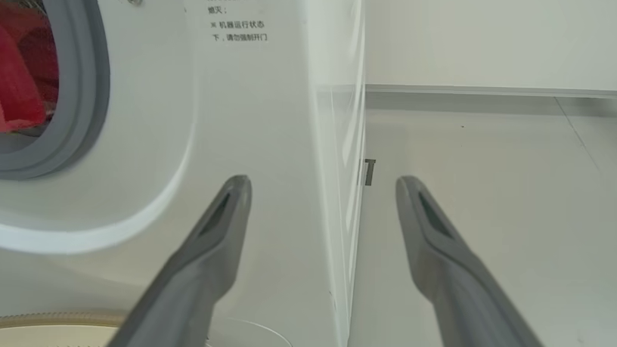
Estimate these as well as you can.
Is the washing machine at pixel [248, 107] farther from the camera than the spot at [224, 174], or is it the other way around? spot at [224, 174]
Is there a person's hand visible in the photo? No, no hand is visible.
Which is at less depth: the spot at [615, 196] or the spot at [572, 318]? spot at [572, 318]
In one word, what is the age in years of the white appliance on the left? Unknown
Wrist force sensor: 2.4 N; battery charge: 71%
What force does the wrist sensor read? 2.4 N
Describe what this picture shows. Two dark gripper fingers are in front of a white front-loading machine with red fabric showing in its round opening, next to a plain pale surface.
